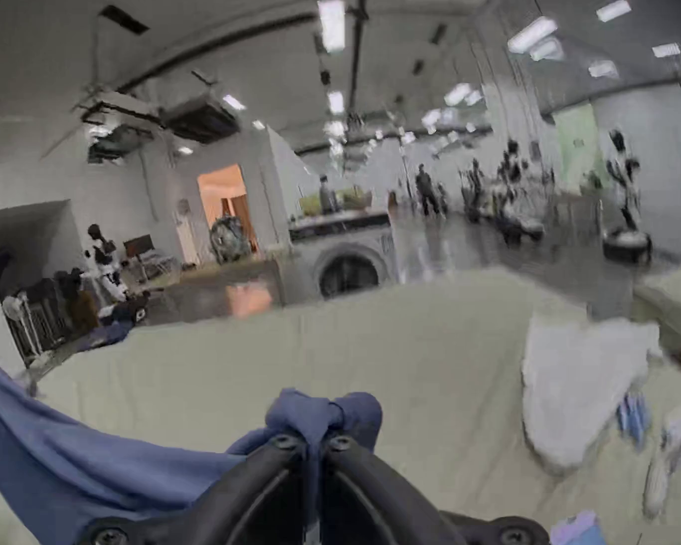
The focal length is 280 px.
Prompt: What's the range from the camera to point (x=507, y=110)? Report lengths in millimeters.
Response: Depth: 5010 mm.

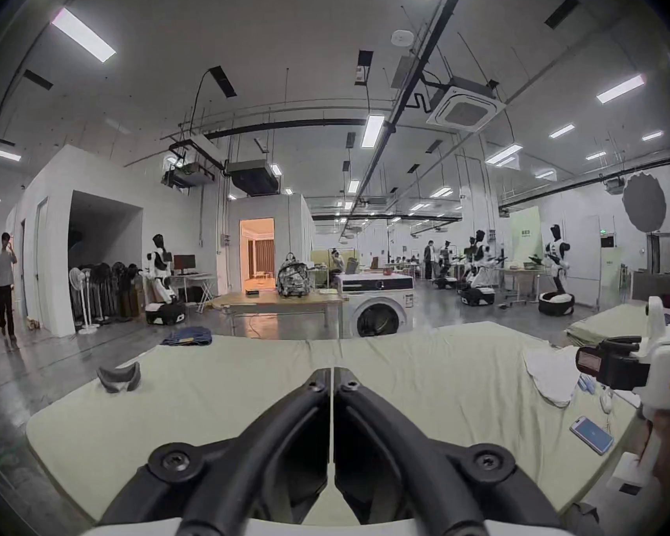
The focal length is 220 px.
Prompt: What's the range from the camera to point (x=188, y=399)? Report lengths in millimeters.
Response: Depth: 515 mm.

